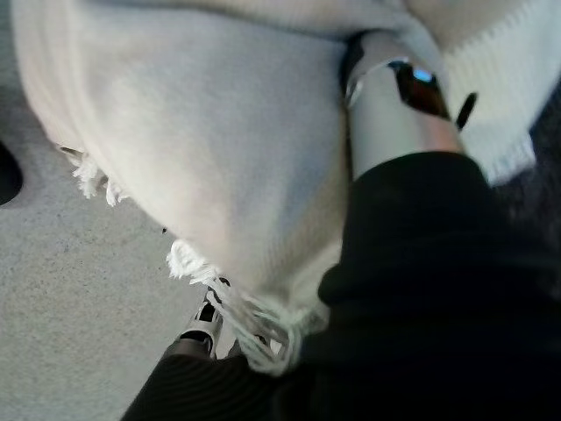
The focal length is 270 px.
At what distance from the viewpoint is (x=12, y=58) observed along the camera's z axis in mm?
243

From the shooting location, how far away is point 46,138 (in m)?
0.27

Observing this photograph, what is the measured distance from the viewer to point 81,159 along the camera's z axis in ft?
0.89
